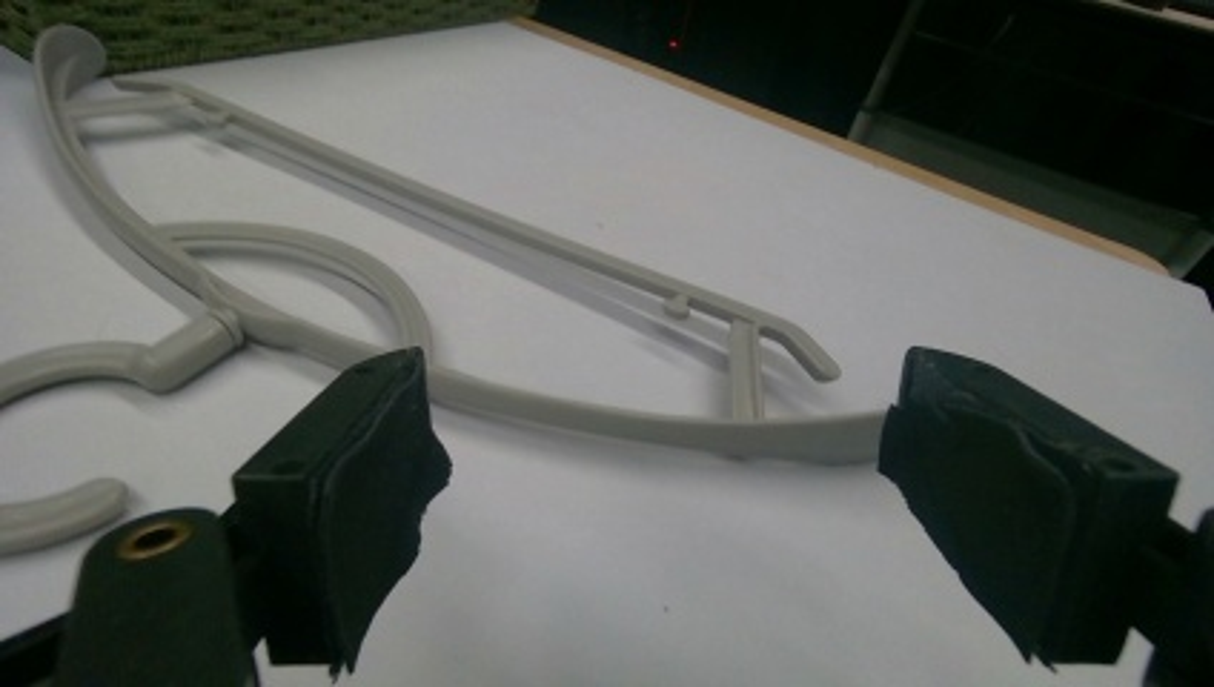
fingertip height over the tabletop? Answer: 69 mm.
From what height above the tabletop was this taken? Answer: 143 mm.
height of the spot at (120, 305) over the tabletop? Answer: 0 mm.
